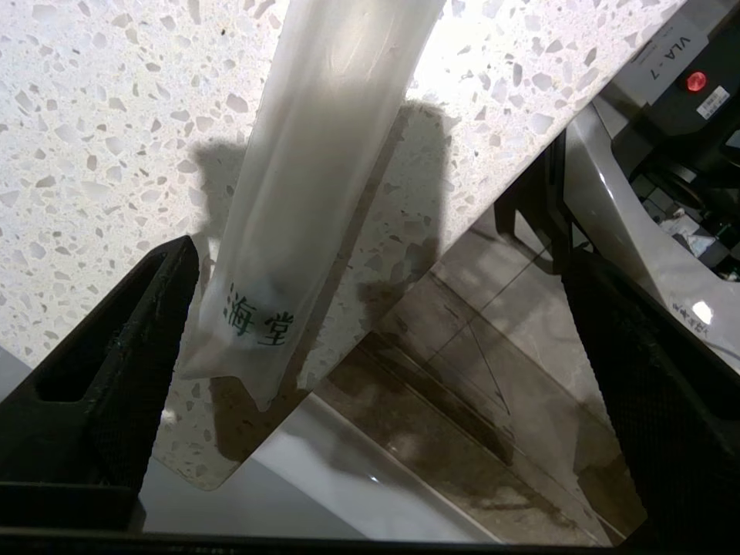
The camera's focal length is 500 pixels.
What's the depth to pixel x=351, y=297 in cm? -> 14.5 centimetres
I want the one farther from the camera, pixel x=529, y=70 or pixel x=637, y=82. -> Pixel x=637, y=82
distance from camera to pixel x=663, y=416 in cm? -> 8.2 centimetres
Checking: how far is pixel x=117, y=330 from my camera right now in cm? -> 8.4 centimetres
Is it more than 20 centimetres from the camera to pixel x=405, y=78? -> No
What's the depth to pixel x=465, y=322 in cm? -> 117.5 centimetres
I need the actual distance from pixel x=117, y=330 to pixel x=351, y=297, not the on-screen one. In cm, please. -> 7.1 centimetres
How far do you reckon pixel x=405, y=78 is from pixel x=465, y=322 in cm? -> 108.8 centimetres
